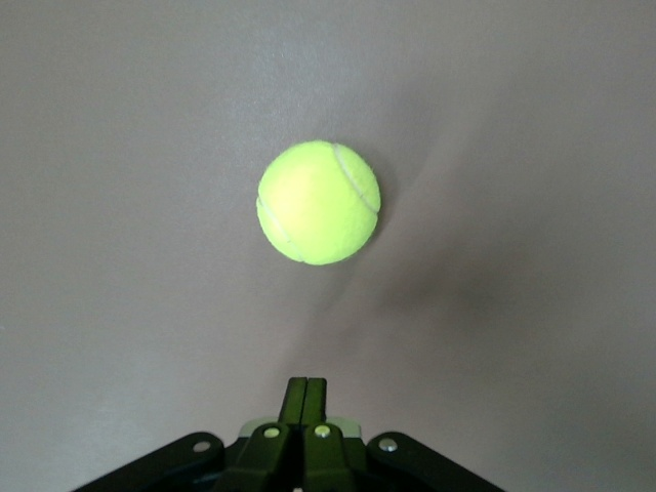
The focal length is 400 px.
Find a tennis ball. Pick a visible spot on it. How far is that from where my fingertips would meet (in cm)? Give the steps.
Where the fingertips would meet: pixel (306, 400), depth ≈ 16.4 cm
Tennis ball: pixel (318, 192), depth ≈ 16.5 cm
Ahead = object depth − fingertip depth = 16.5 − 16.4 = 0.1 cm
Right of the fingertips ≈ 0.5 cm
Down from the fingertips ≈ -8.6 cm
Distance = √(ahead² + right² + down²) = √(0.1² + 0.5² + (-8.6)²) = 8.6 cm
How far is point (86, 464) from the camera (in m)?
0.283
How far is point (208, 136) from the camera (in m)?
0.218
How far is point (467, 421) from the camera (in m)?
0.249
